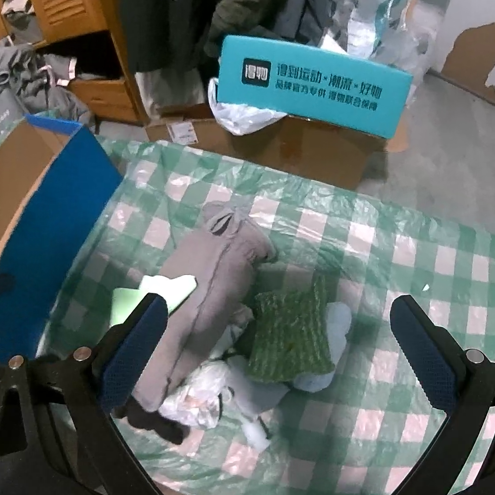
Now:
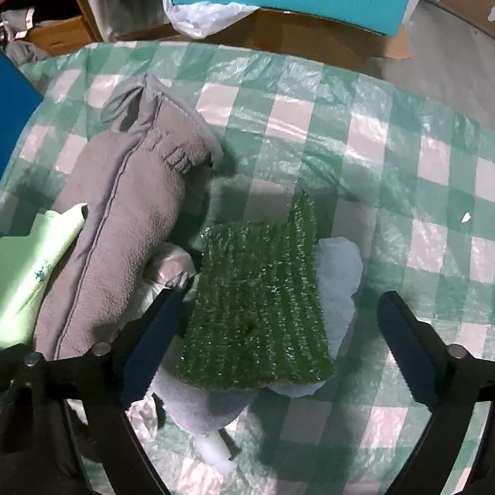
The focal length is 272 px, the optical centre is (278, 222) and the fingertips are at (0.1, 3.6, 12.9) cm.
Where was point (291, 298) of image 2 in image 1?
[312, 332]
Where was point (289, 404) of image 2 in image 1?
[306, 403]
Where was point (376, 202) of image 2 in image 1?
[363, 280]
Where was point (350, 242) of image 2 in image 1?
[345, 305]
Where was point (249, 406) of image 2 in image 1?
[280, 402]
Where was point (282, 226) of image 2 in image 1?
[306, 295]
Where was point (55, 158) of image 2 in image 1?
[143, 233]
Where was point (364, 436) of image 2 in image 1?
[354, 430]
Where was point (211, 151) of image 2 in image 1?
[268, 251]
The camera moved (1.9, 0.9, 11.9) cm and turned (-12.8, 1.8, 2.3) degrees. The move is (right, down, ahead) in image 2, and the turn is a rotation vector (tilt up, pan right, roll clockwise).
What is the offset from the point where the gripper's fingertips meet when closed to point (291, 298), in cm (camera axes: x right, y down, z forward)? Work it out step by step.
Match in image 1: (312, 332)
Lens distortion: too large to triangulate
Estimated depth ≈ 11.7 cm
Right of the camera = (x − centre x) × depth ÷ focal length = (291 − 278) × 11.7 ÷ 272 = 0.6 cm
Down from the camera = (y − centre y) × depth ÷ focal length = (298 − 222) × 11.7 ÷ 272 = 3.3 cm
Offset = (right, down, depth) − fingertips = (0.6, 3.3, 11.7) − (0.1, 3.6, 12.9) = (0.5, -0.3, -1.2) cm
Between the fingers? yes
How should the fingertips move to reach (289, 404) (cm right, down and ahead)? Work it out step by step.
Match in image 1: (306, 403)
Lens distortion: too large to triangulate
Estimated depth ≈ 14.9 cm
Right of the camera ≈ 0.7 cm
Down from the camera ≈ 11.9 cm
Offset = (right, down, depth) − fingertips = (0.7, 11.9, 14.9) − (0.1, 3.6, 12.9) = (0.6, 8.3, 2.0) cm
Between the fingers? no
